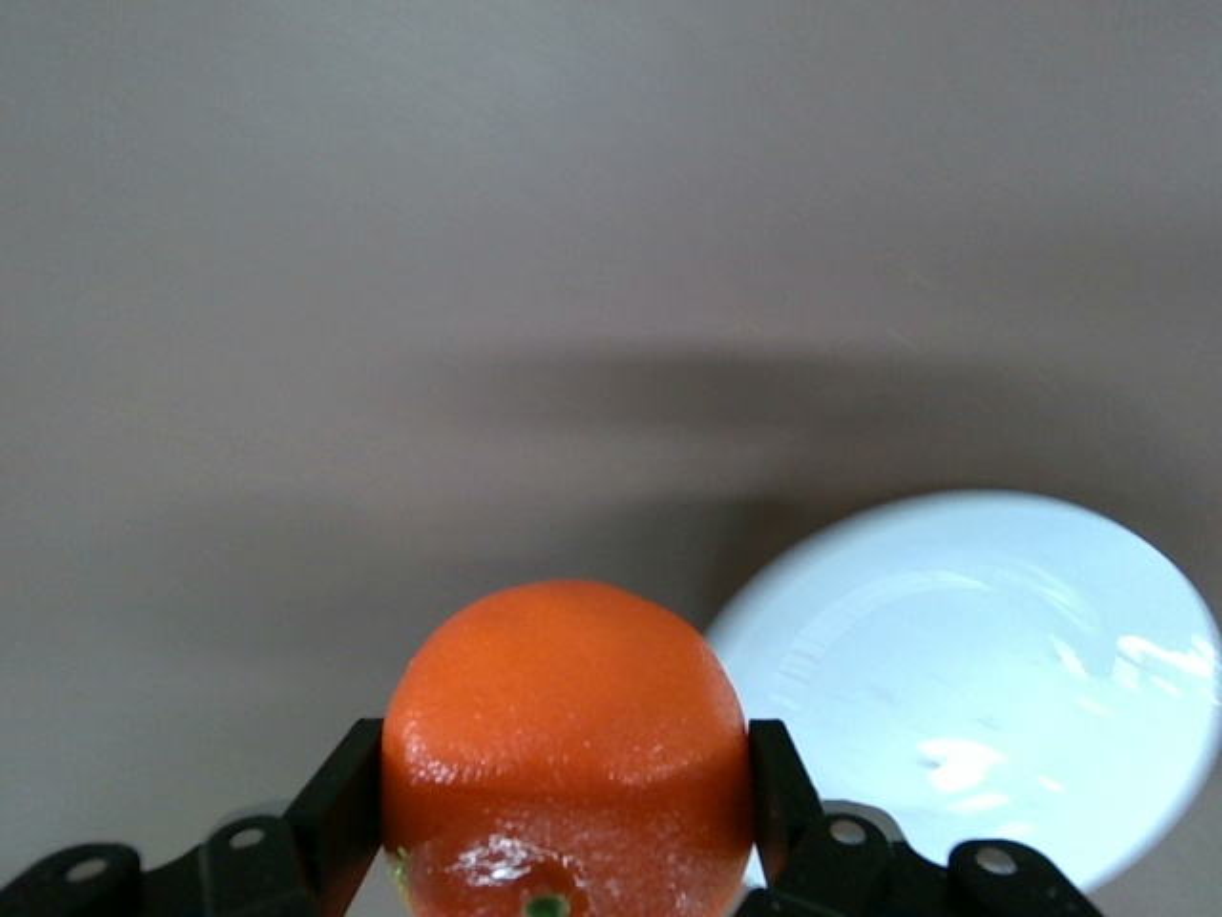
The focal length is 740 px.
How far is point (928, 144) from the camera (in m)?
0.261
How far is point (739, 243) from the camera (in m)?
0.272
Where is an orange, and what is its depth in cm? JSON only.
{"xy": [566, 772], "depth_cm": 12.3}
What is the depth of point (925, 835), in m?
0.343
